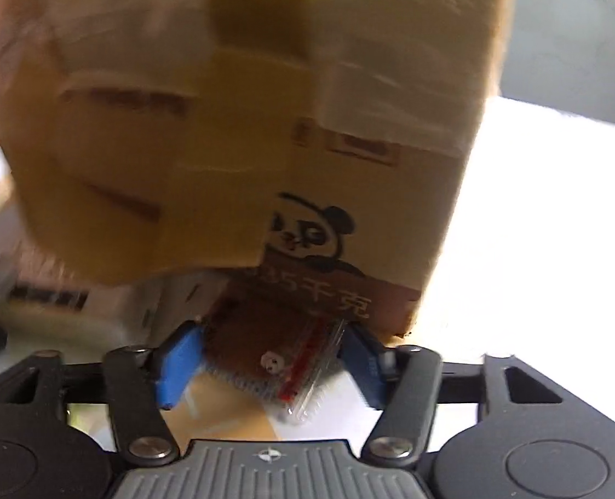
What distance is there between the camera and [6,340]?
0.572 feet

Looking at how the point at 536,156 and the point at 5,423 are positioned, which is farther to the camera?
the point at 536,156

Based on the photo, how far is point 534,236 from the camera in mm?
226

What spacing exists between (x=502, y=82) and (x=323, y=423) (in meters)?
1.459

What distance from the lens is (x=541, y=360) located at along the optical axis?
170mm

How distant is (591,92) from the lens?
1154mm

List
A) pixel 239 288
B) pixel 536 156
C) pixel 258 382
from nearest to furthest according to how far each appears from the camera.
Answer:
pixel 258 382 < pixel 239 288 < pixel 536 156

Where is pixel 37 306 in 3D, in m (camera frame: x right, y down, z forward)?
(-0.135, 0.030, 0.173)

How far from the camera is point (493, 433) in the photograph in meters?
0.060

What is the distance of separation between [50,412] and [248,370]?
117 mm

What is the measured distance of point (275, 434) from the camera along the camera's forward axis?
0.155 metres

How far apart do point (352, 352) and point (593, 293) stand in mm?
172

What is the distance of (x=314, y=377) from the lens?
170 mm

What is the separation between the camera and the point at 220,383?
16.9 centimetres

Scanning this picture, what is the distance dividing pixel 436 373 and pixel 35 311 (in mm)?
185

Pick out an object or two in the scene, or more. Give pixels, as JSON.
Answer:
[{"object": "box", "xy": [246, 87]}]

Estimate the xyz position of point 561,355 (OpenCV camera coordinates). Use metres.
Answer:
(0.128, 0.054, 0.171)

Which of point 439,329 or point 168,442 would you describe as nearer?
point 168,442
